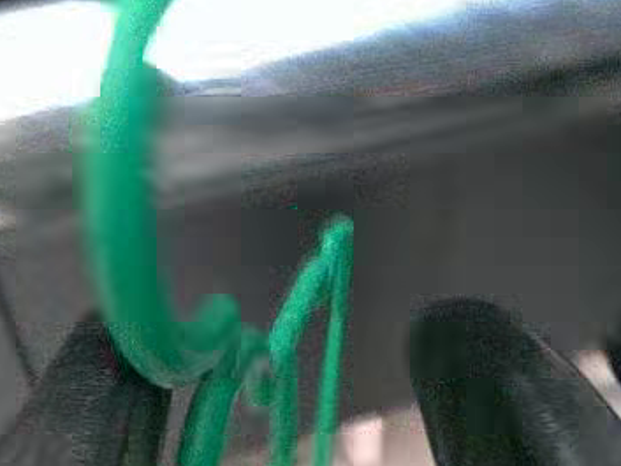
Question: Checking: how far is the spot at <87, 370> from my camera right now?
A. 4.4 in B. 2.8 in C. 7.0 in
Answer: B

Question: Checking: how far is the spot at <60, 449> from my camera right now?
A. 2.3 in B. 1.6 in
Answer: A

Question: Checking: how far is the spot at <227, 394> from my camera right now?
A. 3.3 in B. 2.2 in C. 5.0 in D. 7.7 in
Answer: A

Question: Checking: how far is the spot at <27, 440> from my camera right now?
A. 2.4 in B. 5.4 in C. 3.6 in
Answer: A

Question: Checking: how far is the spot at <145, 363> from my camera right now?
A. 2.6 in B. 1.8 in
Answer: A

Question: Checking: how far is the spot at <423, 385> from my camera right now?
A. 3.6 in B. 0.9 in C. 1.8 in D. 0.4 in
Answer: A

